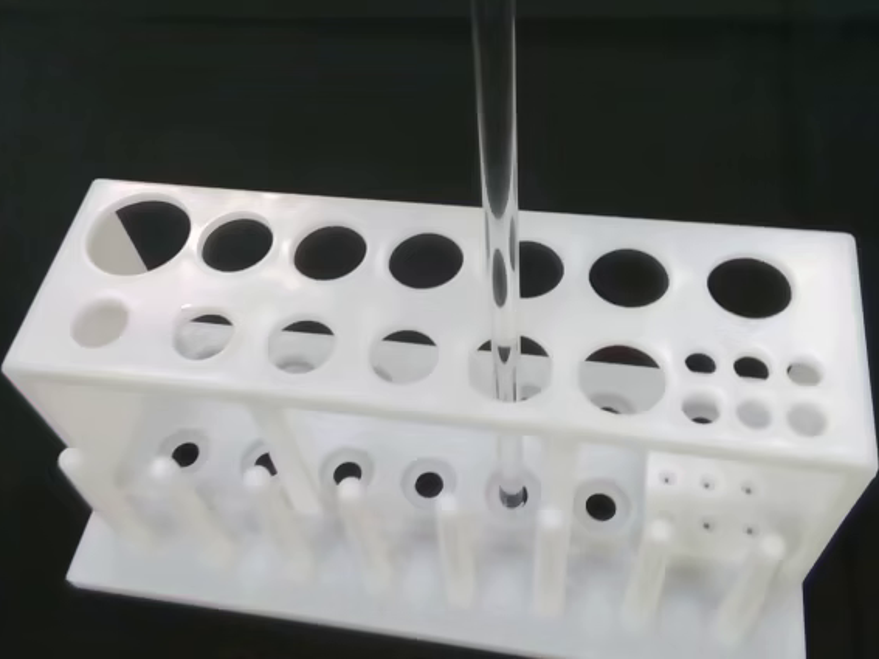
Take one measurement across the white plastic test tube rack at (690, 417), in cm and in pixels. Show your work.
Real size ≈ 22.6 cm
Edges: (26, 396), (876, 459)
Size in pixels = √((876 − 26)² + (459 − 396)²) = 852 px
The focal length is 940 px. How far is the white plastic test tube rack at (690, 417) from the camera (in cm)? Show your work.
Depth = focal length × real size ÷ size in pixels = 940 × 22.6 ÷ 852 = 24.9 cm
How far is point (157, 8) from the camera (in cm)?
49.5
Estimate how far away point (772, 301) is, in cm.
34.9
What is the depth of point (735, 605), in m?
0.262
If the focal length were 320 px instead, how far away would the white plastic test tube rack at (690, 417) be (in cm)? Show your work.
Depth = focal length × real size ÷ size in pixels = 320 × 22.6 ÷ 852 = 8.5 cm
